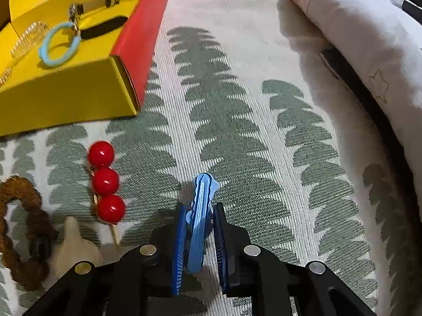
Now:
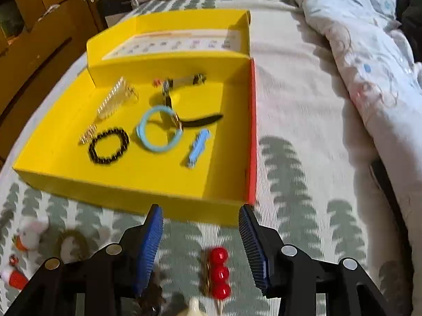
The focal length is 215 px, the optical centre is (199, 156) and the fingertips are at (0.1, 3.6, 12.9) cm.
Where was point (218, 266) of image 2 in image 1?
[101, 169]
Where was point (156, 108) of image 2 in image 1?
[58, 26]
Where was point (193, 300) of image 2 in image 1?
[68, 221]
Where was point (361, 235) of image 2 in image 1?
[324, 125]
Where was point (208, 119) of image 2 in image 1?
[110, 24]
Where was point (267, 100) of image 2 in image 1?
[185, 1]
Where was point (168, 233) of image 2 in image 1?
[53, 143]
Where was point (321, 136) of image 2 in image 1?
[252, 25]
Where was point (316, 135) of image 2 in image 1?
[245, 25]
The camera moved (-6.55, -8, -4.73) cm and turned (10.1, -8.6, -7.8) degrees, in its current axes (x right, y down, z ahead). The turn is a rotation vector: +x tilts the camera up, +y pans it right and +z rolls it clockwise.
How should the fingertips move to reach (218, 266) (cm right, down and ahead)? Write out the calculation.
In image 1: (101, 169)
Lens distortion: too large to triangulate
Estimated depth ≈ 18.5 cm
Right of the camera ≈ 1.8 cm
Down from the camera ≈ 10.4 cm
From the fingertips = (right, down, depth) − fingertips = (1.8, 10.4, 18.5) − (0.1, 3.6, 12.9) = (1.7, 6.8, 5.6) cm
Between the fingers? no
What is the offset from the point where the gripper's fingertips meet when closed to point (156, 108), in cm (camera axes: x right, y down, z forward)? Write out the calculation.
In image 1: (58, 26)
Lens distortion: too large to triangulate
Estimated depth ≈ 28.5 cm
Right of the camera ≈ -5.8 cm
Down from the camera ≈ -6.5 cm
From the fingertips = (right, down, depth) − fingertips = (-5.8, -6.5, 28.5) − (0.1, 3.6, 12.9) = (-5.9, -10.1, 15.6) cm
Between the fingers? no
